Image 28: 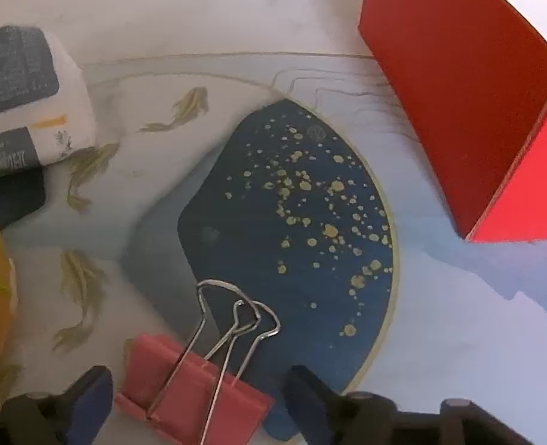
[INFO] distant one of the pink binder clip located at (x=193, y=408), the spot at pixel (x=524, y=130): the spot at pixel (x=524, y=130)
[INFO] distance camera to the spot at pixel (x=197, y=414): 5 inches
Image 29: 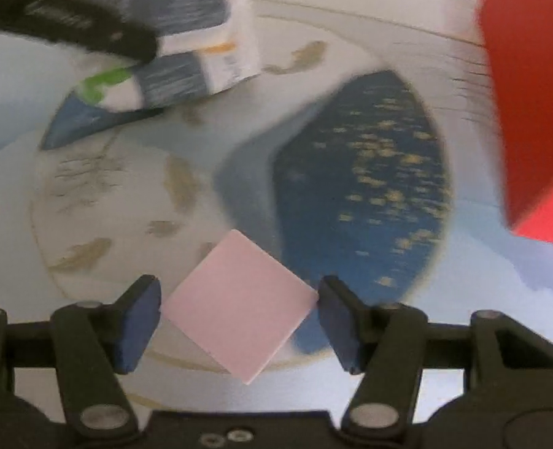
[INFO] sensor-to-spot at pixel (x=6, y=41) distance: 12 inches
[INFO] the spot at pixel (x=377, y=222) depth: 9 inches
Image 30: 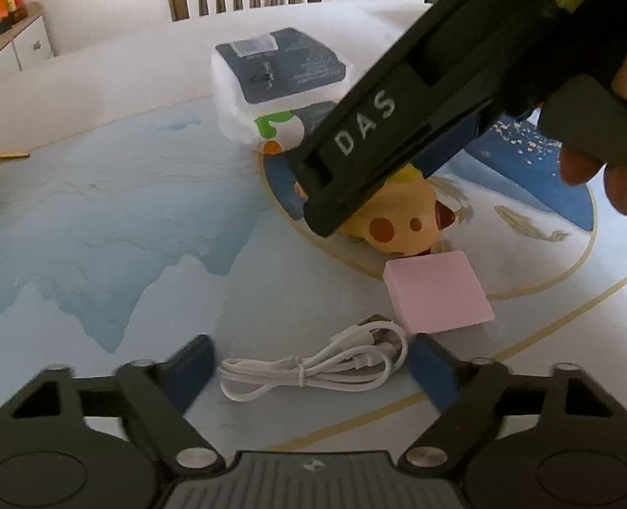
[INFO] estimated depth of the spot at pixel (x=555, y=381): 3 inches
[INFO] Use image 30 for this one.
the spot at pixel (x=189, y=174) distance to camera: 10 inches
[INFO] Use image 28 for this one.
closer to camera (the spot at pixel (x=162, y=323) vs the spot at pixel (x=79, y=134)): the spot at pixel (x=162, y=323)
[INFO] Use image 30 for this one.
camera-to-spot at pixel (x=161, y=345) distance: 6 inches
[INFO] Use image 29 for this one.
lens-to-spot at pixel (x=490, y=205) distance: 10 inches
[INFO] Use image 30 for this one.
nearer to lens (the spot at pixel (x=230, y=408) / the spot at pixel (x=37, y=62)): the spot at pixel (x=230, y=408)
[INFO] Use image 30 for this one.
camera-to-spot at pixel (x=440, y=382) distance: 4 inches
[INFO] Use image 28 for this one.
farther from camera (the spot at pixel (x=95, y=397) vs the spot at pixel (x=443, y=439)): the spot at pixel (x=95, y=397)
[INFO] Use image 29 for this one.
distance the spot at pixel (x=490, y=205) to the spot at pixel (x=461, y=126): 2 inches
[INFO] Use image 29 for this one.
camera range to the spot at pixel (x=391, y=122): 11 inches
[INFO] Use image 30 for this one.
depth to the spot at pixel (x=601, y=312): 7 inches
